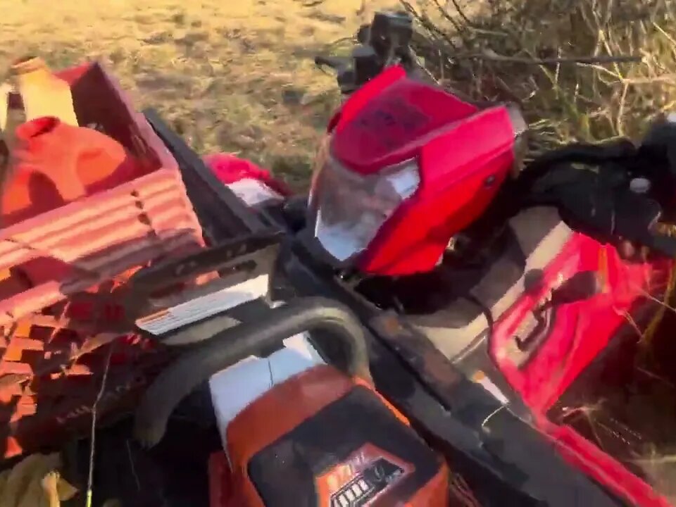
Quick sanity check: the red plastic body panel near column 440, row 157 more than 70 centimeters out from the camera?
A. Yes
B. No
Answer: A
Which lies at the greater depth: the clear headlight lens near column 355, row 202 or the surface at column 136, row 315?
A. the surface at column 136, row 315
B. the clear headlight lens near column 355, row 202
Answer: B
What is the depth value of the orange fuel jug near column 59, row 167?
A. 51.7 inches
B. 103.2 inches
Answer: A
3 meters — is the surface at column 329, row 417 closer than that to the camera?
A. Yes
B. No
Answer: A
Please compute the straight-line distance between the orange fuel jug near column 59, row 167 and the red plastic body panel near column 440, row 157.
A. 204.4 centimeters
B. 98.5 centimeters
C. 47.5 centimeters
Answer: C
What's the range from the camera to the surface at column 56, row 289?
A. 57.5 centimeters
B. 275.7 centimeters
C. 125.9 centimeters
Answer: C
